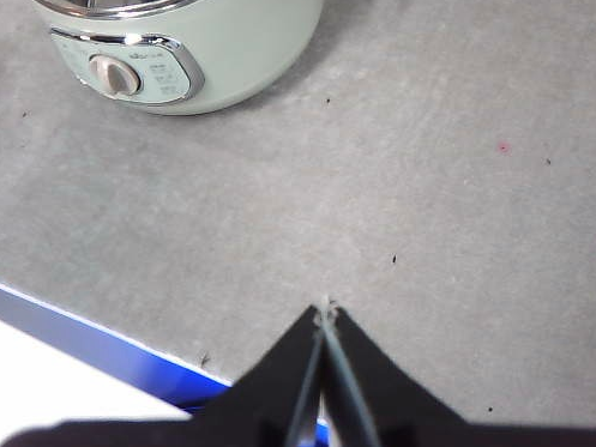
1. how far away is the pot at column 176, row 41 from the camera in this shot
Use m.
0.401 metres.
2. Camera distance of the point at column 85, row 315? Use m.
Somewhere near 0.440 metres.
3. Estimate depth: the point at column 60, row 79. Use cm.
The camera is 54.9 centimetres from the point at column 60, row 79.
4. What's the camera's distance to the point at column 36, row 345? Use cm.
Approximately 43.1 centimetres.
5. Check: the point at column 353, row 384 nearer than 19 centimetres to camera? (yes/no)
Yes.
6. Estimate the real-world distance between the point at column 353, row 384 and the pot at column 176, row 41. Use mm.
Best guess: 363 millimetres.
